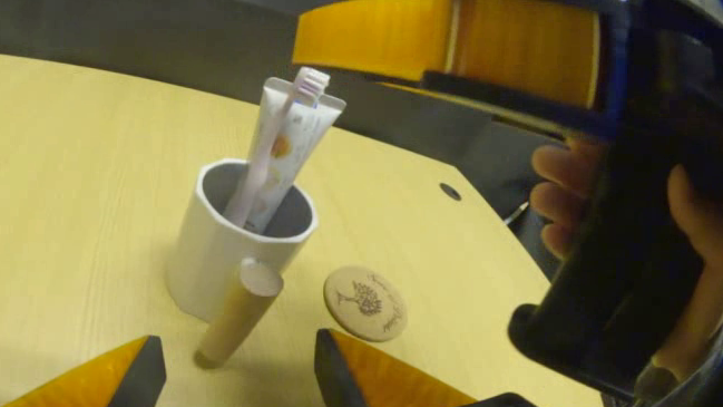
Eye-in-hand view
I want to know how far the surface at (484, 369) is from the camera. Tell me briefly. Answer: Close to 36.3 cm.
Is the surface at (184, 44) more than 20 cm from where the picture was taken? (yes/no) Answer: yes
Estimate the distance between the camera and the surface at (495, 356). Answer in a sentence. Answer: It's about 39.5 cm away.
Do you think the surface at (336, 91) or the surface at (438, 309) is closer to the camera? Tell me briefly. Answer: the surface at (438, 309)
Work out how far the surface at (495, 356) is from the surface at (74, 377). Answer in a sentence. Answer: The distance is about 44.3 cm.
